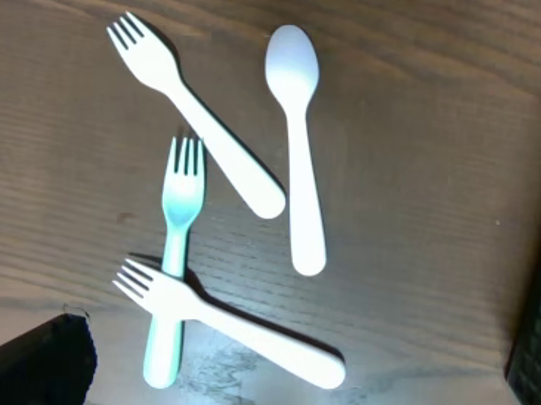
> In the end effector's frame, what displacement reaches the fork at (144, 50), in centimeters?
10.4 to the left; 0.8 up; 23.2 forward
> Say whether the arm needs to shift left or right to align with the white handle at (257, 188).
left
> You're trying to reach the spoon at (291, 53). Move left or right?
left
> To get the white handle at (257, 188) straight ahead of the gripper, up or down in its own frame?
down
